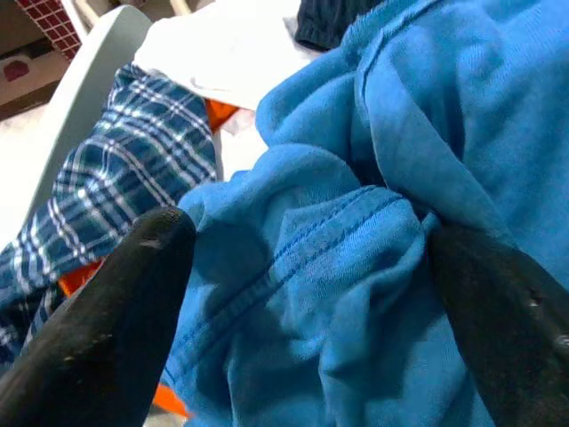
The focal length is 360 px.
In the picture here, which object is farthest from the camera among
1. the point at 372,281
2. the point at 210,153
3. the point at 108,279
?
the point at 210,153

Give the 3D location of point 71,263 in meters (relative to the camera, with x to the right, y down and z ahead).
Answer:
(-0.096, 0.022, 0.159)

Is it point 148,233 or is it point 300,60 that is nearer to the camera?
point 148,233

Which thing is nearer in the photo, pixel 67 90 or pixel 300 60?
pixel 300 60

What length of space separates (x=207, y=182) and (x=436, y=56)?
0.389 ft

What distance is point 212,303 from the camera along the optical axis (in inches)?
4.07

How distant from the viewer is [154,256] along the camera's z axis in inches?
2.86

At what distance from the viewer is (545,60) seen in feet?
0.293

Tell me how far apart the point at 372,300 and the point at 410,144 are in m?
0.040

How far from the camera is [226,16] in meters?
0.202

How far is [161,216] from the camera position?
3.44 inches

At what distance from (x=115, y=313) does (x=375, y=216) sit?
6.4 centimetres

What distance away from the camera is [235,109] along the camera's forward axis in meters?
0.198

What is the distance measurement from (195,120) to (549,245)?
164 millimetres

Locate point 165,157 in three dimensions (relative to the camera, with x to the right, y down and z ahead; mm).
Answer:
(-60, -28, 178)

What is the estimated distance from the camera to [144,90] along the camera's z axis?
0.199 m

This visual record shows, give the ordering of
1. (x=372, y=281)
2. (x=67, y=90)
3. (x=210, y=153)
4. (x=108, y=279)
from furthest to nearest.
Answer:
(x=67, y=90)
(x=210, y=153)
(x=372, y=281)
(x=108, y=279)

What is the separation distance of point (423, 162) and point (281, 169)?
0.037m

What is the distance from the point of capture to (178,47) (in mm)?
198

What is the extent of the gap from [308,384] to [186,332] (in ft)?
0.123

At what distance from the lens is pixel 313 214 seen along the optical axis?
0.098m

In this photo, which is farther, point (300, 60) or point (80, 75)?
point (80, 75)

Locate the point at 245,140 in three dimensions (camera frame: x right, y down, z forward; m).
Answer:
(-0.022, -0.038, 0.188)
